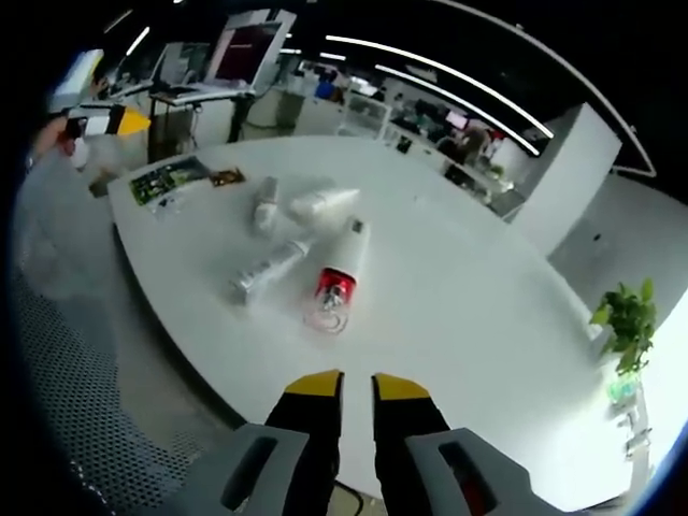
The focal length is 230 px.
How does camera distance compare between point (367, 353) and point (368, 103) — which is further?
point (368, 103)

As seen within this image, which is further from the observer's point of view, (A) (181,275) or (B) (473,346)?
(B) (473,346)

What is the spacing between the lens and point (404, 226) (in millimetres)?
435

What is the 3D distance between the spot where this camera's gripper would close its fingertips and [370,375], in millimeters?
82

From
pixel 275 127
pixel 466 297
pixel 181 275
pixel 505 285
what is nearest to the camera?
pixel 181 275

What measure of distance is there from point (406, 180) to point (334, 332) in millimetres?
616

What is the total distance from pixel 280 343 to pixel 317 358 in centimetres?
3.6

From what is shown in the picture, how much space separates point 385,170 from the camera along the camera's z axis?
0.677m

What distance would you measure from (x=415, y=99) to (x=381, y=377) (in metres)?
6.129

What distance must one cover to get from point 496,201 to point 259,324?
2.396 m

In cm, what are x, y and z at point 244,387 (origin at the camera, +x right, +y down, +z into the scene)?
(-8.9, 9.4, 14.6)

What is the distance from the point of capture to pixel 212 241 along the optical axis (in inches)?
9.16

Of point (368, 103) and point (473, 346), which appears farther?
point (368, 103)

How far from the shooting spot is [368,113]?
1.707 m

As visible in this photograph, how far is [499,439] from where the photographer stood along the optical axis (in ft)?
0.571

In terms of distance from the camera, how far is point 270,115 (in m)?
2.827

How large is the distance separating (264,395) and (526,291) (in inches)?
24.37

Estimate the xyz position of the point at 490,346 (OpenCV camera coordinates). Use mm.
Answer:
(200, 117, 284)

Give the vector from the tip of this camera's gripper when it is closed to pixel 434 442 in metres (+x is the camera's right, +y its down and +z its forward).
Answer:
(0.012, -0.002, -0.076)

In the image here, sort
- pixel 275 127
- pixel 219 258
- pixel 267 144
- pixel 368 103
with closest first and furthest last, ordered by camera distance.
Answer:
pixel 219 258 → pixel 267 144 → pixel 368 103 → pixel 275 127

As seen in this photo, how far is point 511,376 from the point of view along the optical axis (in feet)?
0.833

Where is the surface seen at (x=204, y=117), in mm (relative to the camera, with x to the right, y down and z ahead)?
(-1231, -1220, 1225)

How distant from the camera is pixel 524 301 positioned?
43.8 centimetres

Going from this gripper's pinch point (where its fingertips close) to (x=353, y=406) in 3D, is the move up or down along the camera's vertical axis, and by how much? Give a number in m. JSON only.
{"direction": "down", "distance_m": 0.062}

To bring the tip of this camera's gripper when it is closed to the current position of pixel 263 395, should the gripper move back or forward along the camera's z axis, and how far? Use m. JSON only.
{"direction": "forward", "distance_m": 0.021}

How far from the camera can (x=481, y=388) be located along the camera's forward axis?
22.4 cm

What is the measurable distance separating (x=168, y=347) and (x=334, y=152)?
664 mm
